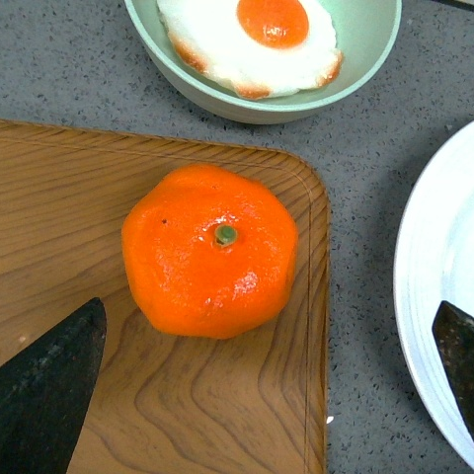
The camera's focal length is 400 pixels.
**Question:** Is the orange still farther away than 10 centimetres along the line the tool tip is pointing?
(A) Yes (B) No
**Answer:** B

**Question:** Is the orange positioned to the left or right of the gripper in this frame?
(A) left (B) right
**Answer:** A

